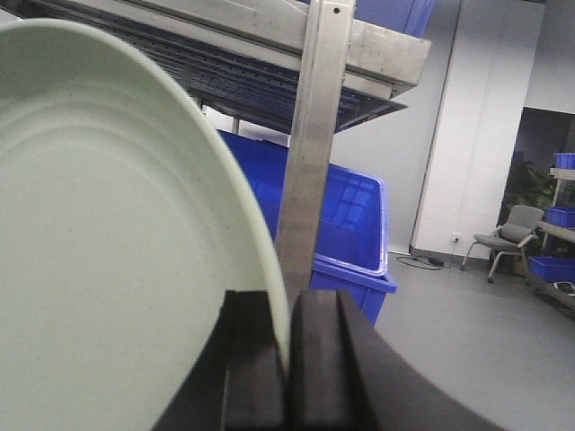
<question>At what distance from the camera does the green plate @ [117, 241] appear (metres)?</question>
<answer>Looks like 0.157 metres.</answer>
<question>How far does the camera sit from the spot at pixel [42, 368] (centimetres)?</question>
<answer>The spot at pixel [42, 368] sits about 16.0 centimetres away.</answer>
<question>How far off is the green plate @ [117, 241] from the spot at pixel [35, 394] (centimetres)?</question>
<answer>roughly 6.2 centimetres</answer>
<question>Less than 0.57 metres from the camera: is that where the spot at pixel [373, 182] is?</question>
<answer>Nope</answer>
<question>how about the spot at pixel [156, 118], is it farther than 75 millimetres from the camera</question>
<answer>Yep</answer>
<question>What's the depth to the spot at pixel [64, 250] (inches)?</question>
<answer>Maybe 6.4 inches.</answer>
